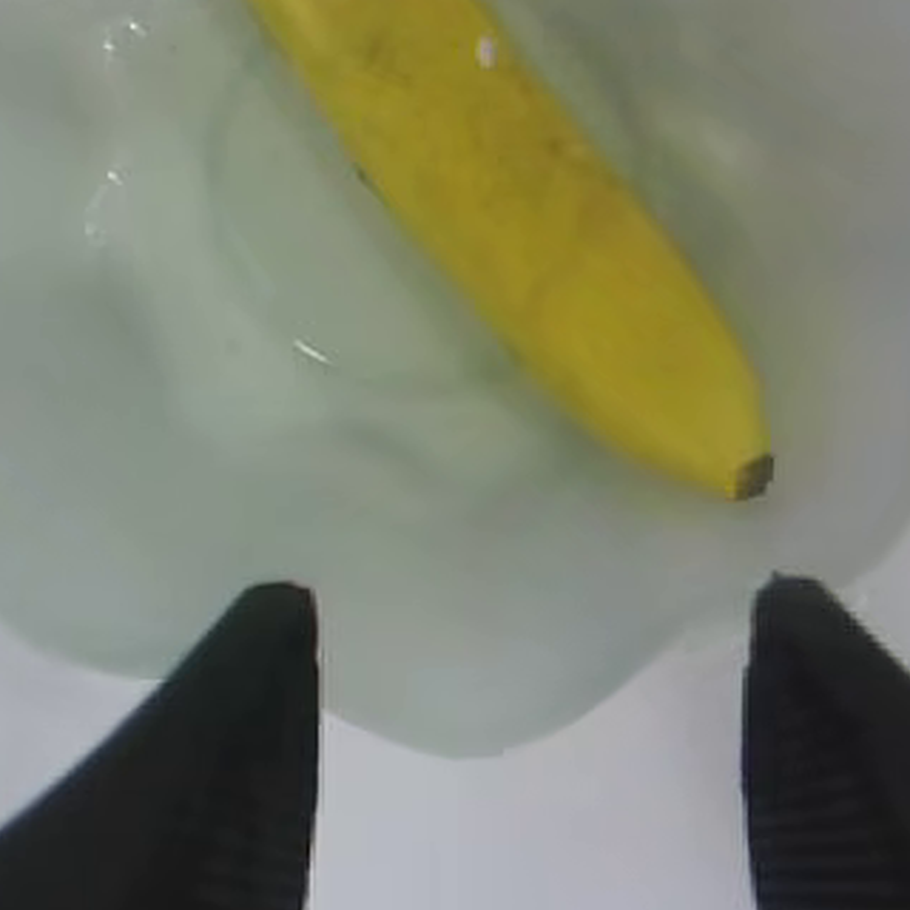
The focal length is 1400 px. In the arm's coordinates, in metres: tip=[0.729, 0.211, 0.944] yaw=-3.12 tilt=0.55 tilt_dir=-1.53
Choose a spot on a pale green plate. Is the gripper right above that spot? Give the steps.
Pale green plate: at (109, 393)
Spot straight below the gripper: (532, 628)
Error right in the image ≈ -0.083 m
Error up in the image ≈ 0.044 m
Image right, in the arm's axes = (cos(yaw), sin(yaw)) = (cos(-3.12), sin(-3.12)) = (-1.000, -0.022)
Image up, in the arm's axes = (-sin(yaw), cos(yaw)) = (0.022, -1.000)
Move = error right × image right + error up × image up = -0.083 × (-1.000, -0.022) + 0.044 × (0.022, -1.000) = (0.084, -0.042) m
Target = tip + move = (0.729, 0.211) + (0.084, -0.042) = (0.813, 0.169) m
Length of the move = √(0.084² + (-0.042)²) = 0.094 m
Lined up (within 0.02 m)? 0.094 ≥ 0.02, so no
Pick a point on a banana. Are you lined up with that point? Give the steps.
Banana: at (450, 137)
Spot straight below the gripper: (532, 628)
Error right in the image ≈ -0.016 m
Error up in the image ≈ 0.089 m
Image right, in the arm's axes = (cos(yaw), sin(yaw)) = (cos(-3.12), sin(-3.12)) = (-1.000, -0.022)
Image up, in the arm's axes = (-sin(yaw), cos(yaw)) = (0.022, -1.000)
Move = error right × image right + error up × image up = -0.016 × (-1.000, -0.022) + 0.089 × (0.022, -1.000) = (0.018, -0.089) m
Target = tip + move = (0.729, 0.211) + (0.018, -0.089) = (0.747, 0.122) m
Length of the move = √(0.018² + (-0.089)²) = 0.091 m
Lined up (within 0.02 m)? 0.091 ≥ 0.02, so no
